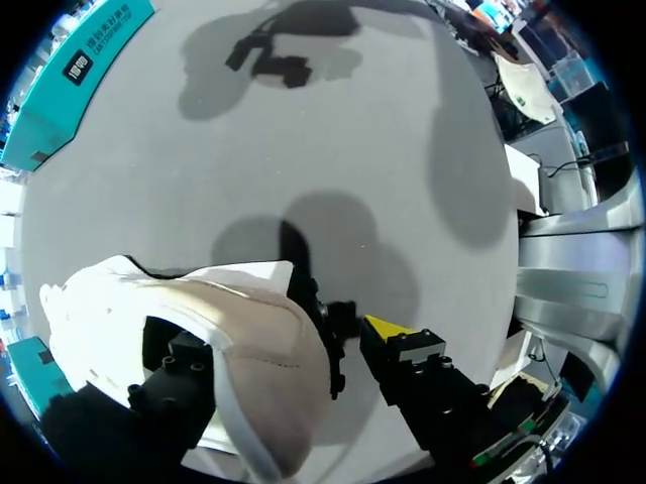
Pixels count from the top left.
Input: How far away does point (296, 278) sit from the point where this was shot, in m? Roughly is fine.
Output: Looks like 0.14 m.
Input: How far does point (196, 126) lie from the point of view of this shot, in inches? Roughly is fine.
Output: Roughly 6 in from the viewpoint.
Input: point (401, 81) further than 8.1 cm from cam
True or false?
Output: True
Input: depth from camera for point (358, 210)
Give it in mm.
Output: Approximately 154 mm.
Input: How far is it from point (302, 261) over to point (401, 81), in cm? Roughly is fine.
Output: approx 21 cm
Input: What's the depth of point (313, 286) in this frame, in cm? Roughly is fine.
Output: Maybe 15 cm.
